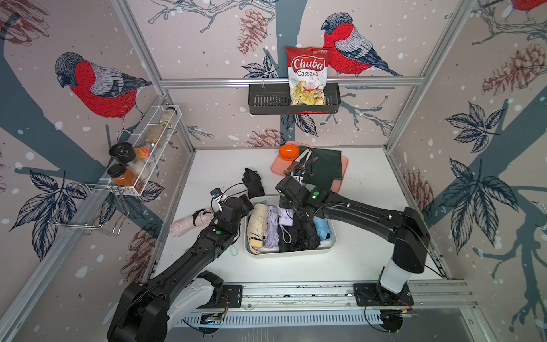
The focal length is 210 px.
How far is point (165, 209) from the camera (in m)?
1.018
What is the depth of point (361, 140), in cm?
124.6
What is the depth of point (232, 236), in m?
0.628
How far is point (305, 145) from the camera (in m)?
1.235
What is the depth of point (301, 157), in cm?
116.4
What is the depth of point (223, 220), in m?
0.638
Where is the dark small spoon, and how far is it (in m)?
(311, 174), 1.080 m
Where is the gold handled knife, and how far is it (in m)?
(295, 163), 1.156 m
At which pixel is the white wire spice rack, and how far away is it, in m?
(150, 142), 0.762 m
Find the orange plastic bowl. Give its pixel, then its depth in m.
(288, 152), 1.143 m
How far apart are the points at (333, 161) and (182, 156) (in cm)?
88.0
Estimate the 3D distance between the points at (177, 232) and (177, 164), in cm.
46.1
